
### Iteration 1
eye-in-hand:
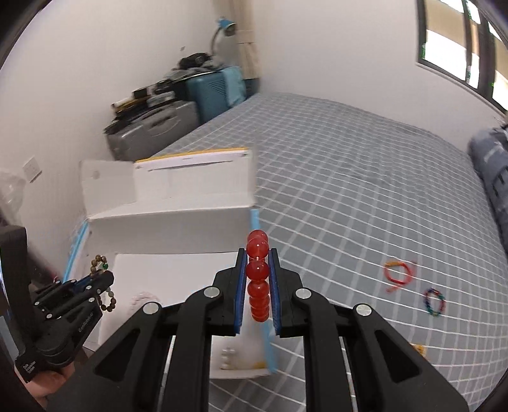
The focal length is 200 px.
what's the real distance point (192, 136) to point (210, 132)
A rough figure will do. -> It comes to 8 cm.
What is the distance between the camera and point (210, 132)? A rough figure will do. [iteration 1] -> Its depth is about 81 cm.

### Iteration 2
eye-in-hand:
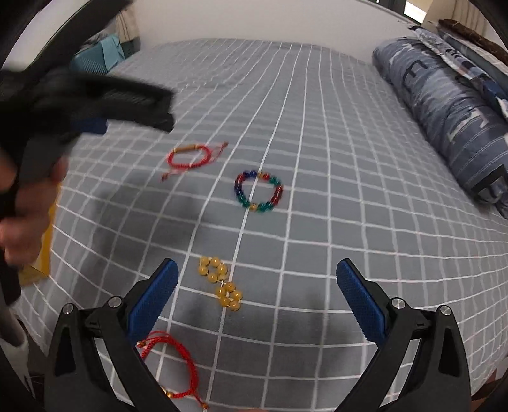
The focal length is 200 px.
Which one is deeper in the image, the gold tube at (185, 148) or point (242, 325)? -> It's the gold tube at (185, 148).
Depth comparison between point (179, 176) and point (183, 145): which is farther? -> That would be point (183, 145).
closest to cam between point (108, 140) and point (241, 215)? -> Point (241, 215) is closer to the camera.
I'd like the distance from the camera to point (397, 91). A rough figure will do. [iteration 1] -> It's about 71 cm away.
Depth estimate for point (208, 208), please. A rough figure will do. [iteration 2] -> Around 23 cm.
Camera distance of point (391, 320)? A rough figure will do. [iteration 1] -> I'd estimate 24 cm.
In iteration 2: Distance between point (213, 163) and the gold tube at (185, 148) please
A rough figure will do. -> Around 6 cm.
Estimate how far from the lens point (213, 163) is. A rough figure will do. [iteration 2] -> 27 cm or so.
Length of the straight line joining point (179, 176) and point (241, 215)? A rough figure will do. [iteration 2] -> Roughly 11 cm in a straight line.
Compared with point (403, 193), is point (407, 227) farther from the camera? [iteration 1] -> no
